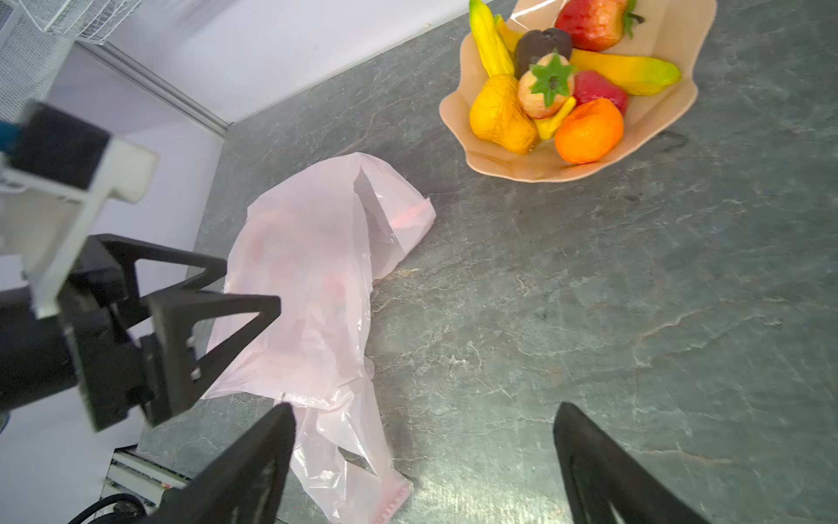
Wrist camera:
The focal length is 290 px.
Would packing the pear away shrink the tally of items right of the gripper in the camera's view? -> yes
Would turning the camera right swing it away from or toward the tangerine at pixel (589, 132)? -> toward
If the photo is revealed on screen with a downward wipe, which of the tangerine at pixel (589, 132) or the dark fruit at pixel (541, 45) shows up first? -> the dark fruit
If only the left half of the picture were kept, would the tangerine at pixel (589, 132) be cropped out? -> yes
